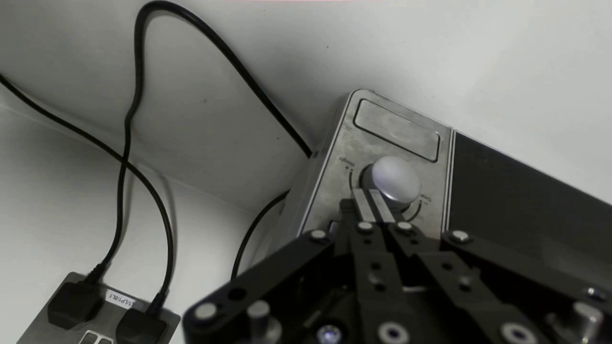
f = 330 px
Q: From the image, estimate how long the rectangular button really is.
A: 60mm, roughly.
Q: What's the distance to the rectangular button from the camera position?
A: It's about 216mm away.
Q: Quick one: depth of the round silver knob?
A: Its depth is about 180mm.
